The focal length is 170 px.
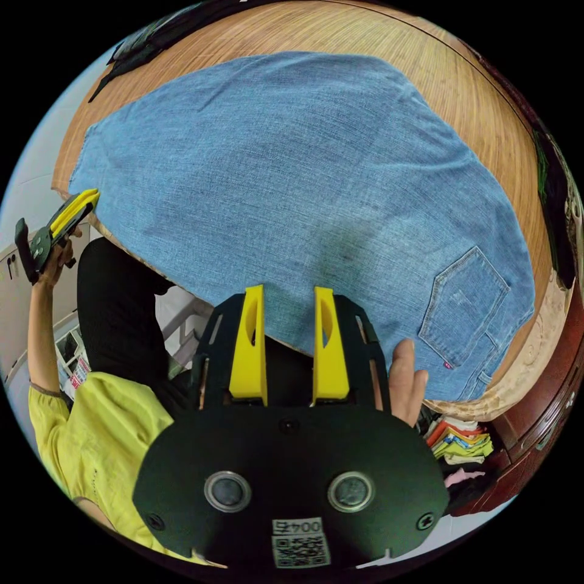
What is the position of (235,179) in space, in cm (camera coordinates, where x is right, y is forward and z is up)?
(-4.8, 12.5, 10.3)

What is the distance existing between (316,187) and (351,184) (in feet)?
0.099

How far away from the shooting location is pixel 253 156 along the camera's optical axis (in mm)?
114

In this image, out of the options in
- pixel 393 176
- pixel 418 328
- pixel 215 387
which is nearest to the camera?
pixel 215 387

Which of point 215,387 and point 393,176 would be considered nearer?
point 215,387

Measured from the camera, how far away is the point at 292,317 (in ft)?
0.582

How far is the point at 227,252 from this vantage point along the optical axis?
0.158m

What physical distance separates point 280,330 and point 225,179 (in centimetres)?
15.9

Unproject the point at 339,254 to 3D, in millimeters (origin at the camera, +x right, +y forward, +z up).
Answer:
(44, 145, 38)

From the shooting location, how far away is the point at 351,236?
5.39 inches

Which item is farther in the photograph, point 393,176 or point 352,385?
point 393,176

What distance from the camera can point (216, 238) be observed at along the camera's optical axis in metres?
0.153

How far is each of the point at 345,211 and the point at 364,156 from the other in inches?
2.13

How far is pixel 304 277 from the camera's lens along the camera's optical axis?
0.160 metres

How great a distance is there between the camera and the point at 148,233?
0.153 metres

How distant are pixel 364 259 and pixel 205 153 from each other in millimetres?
179

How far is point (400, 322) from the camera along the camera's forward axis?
159 mm

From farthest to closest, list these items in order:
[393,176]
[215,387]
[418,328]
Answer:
[418,328], [393,176], [215,387]

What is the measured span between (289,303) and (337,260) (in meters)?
0.063

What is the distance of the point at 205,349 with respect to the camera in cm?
7.6

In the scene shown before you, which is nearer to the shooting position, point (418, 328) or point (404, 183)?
point (404, 183)

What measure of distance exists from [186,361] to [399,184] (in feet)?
3.729

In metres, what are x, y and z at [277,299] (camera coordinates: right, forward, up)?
(-0.013, 0.173, -0.003)
